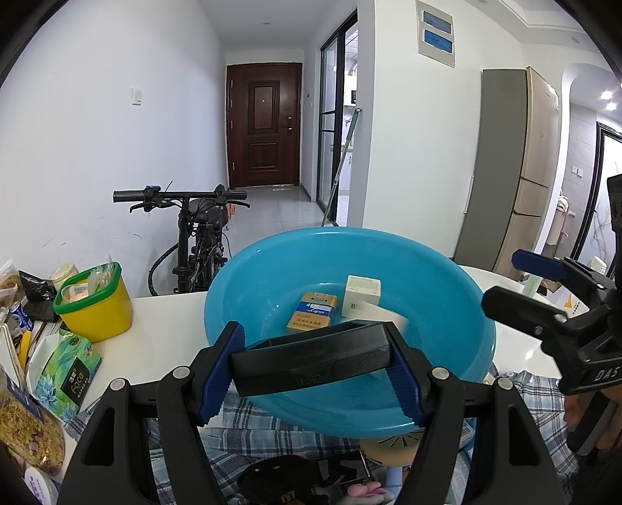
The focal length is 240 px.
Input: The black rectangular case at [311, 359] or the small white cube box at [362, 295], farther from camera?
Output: the small white cube box
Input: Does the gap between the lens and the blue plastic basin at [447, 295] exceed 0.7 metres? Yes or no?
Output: no
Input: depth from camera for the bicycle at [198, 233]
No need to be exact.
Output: approximately 1.2 metres
